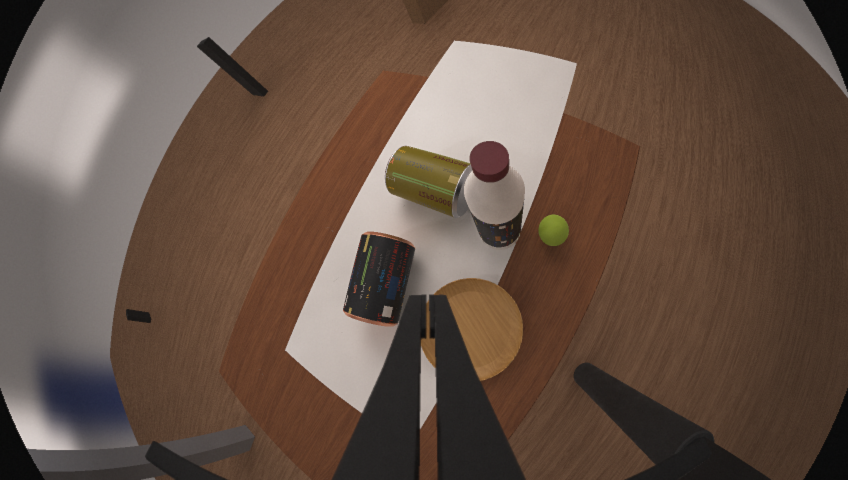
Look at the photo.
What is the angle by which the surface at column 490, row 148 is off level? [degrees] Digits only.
0

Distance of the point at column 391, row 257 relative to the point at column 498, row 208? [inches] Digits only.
5.9

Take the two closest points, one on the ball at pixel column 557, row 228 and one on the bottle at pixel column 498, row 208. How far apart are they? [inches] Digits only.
0.9

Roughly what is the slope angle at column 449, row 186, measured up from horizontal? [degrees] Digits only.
21

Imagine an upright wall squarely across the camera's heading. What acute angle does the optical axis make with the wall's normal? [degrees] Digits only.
67

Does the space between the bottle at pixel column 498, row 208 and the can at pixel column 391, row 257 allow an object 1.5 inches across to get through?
yep

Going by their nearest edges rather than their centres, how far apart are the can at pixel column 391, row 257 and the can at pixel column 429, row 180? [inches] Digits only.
2.1

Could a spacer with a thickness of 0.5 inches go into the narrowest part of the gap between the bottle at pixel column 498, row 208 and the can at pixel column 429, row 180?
yep

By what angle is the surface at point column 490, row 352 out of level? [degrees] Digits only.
0

